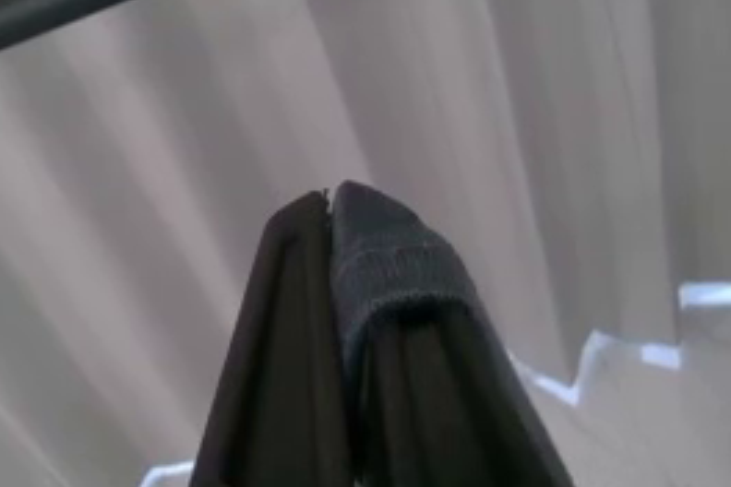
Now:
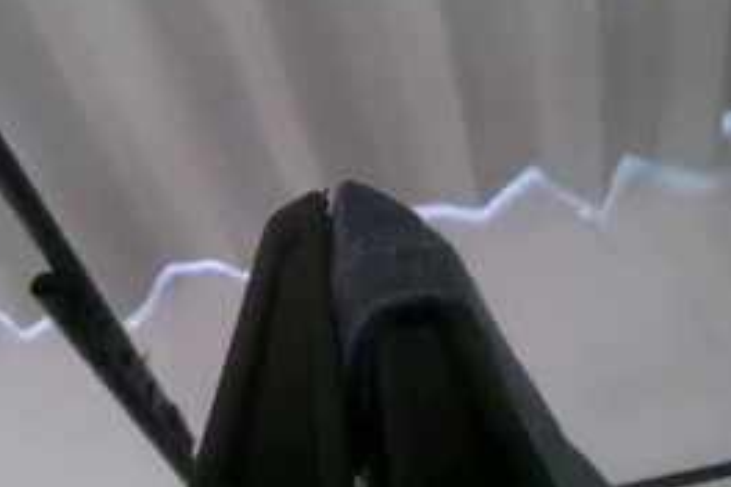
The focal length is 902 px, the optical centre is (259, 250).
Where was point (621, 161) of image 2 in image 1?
[589, 339]
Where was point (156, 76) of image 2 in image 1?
[119, 298]
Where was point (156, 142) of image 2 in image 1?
[126, 357]
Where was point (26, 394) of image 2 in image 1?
out of view
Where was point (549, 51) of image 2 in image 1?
[499, 246]
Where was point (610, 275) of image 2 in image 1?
[588, 460]
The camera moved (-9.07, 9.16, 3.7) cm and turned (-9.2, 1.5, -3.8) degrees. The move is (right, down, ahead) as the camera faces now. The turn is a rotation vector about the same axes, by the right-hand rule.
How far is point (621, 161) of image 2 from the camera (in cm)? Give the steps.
Match in image 1: (589, 339)
Lens distortion: small
Corrected for the turn = (589, 339) rotated by (9.2, -1.5, 3.8) degrees = (559, 214)
Parallax in x = 559 − 621 = -62 px
Pixels from centre = 559 − 259 = 300 px
Depth = (focal length × move right − pixels from centre × move ahead) / parallax = (902 × (-9.07) − 300 × 3.7) / (-62) = (-8181.14 − 1110) / (-62) = -9291.14 / (-62) = 149.9 cm
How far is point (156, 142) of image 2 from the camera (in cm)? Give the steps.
Match in image 1: (126, 357)
Lens distortion: small
Corrected for the turn = (126, 357) rotated by (9.2, -1.5, 3.8) degrees = (101, 202)
Parallax in y = 202 − 142 = 60 px
Pixels from centre = 202 − 250 = -48 px
Depth = (focal length × move down − pixels from centre × move ahead) / parallax = (902 × 9.16 − (-48) × 3.7) / 60 = (8262.32 − (-177.6)) / 60 = 8439.92 / 60 = 140.7 cm
